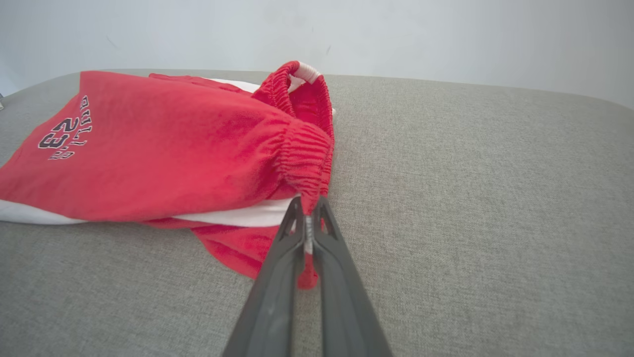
estimated depth of the surface at x=234, y=25	52.4 cm
estimated depth of the surface at x=476, y=236	14.6 cm
estimated depth of the surface at x=391, y=237	14.8 cm
estimated depth of the surface at x=165, y=48	59.1 cm
estimated depth of the surface at x=195, y=316	12.6 cm
